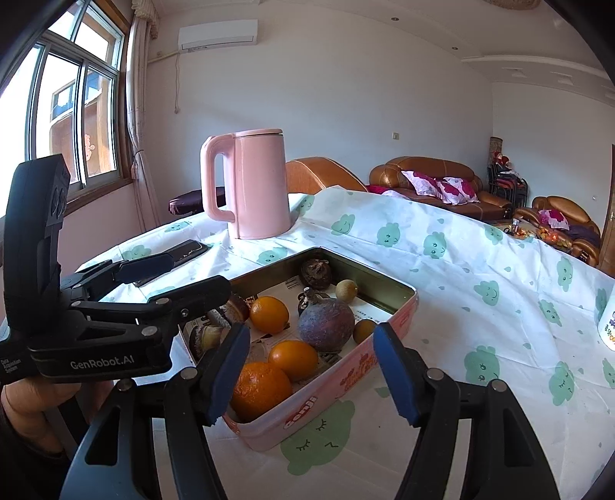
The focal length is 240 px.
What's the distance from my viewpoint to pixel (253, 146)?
0.38 m
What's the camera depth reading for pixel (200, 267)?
0.36 m
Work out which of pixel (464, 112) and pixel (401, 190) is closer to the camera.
Pixel (401, 190)
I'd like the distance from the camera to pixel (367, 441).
0.13 m
